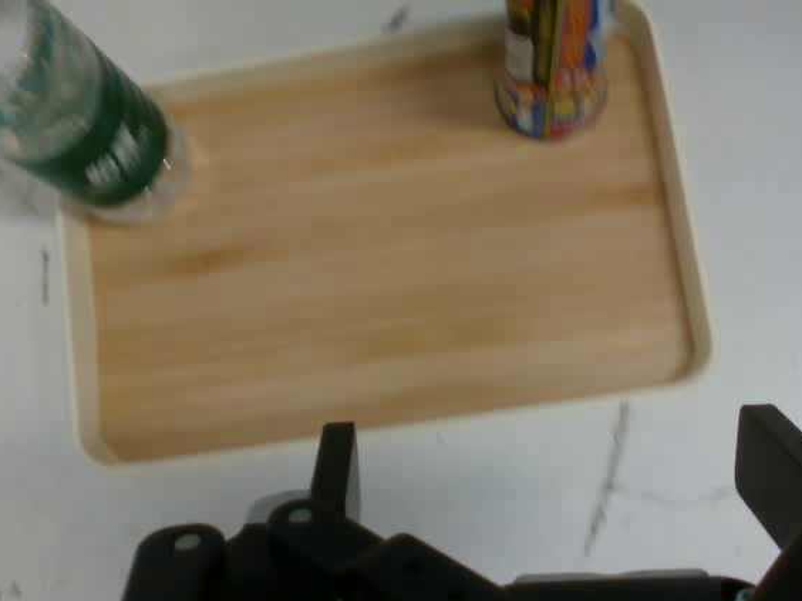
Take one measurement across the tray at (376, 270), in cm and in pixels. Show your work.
True span ≈ 30.3 cm
Edge pixels: (67, 276), (682, 186)
Span in the image = √((682 - 67)² + (276 - 186)²) = 622 px
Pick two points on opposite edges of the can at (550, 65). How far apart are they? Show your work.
True span ≈ 4.0 cm
Edge pixels: (506, 60), (597, 72)
Span in the image = √((597 - 506)² + (72 - 60)²) = 92 px
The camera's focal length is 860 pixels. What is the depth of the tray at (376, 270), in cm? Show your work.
Distance = focal length × true span / span in the image = 860 × 30.3 / 622 = 41.9 cm
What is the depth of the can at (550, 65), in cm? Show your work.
Distance = focal length × true span / span in the image = 860 × 4.0 / 92 = 37.4 cm
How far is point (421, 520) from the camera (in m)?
0.40
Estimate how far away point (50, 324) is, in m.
0.44
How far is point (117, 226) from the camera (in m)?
0.44
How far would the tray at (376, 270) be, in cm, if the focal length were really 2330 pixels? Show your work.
Distance = focal length × true span / span in the image = 2330 × 30.3 / 622 = 113.5 cm
